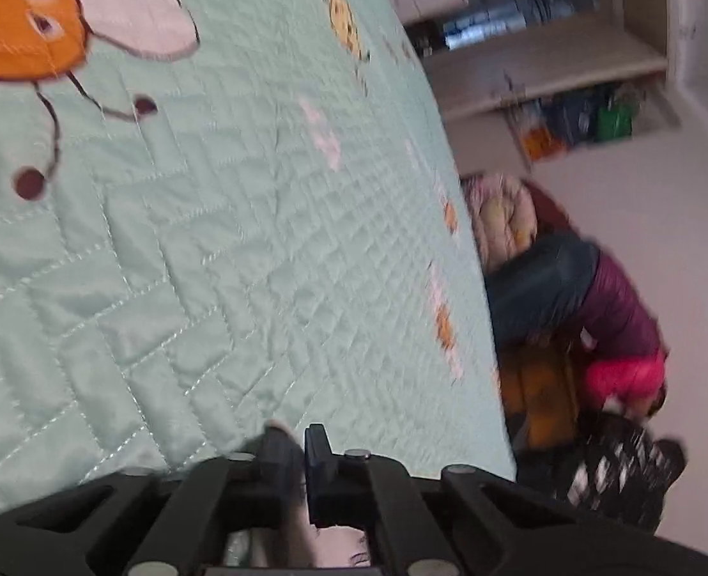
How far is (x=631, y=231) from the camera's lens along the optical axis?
6.862 ft

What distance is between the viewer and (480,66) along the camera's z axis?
2.621 metres

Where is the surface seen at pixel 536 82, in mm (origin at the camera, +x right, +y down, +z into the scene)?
(1039, -1139, 2337)

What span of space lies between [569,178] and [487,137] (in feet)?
1.867

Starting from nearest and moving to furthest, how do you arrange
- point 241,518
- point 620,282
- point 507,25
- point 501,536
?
point 501,536 → point 241,518 → point 620,282 → point 507,25

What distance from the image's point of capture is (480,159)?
2625mm

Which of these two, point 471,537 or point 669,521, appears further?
point 669,521

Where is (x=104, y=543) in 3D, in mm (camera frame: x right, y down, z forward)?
(-38, 40, 59)

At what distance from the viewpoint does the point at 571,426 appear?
4.679 feet

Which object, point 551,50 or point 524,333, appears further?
point 551,50

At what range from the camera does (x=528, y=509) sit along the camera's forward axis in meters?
0.077

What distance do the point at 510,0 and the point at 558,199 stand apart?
160.8 centimetres

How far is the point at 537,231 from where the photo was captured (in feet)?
5.650

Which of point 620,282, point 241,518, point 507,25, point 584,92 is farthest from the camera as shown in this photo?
point 507,25

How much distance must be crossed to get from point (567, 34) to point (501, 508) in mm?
3273

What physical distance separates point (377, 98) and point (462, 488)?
410mm

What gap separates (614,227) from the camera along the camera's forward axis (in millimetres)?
2146

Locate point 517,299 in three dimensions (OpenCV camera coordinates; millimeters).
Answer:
(474, 28, 1320)

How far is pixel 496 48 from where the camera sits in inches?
105.06

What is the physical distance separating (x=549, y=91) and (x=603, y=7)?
105.1 cm

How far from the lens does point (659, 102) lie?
2.332m

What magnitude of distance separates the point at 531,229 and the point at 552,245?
0.345 meters
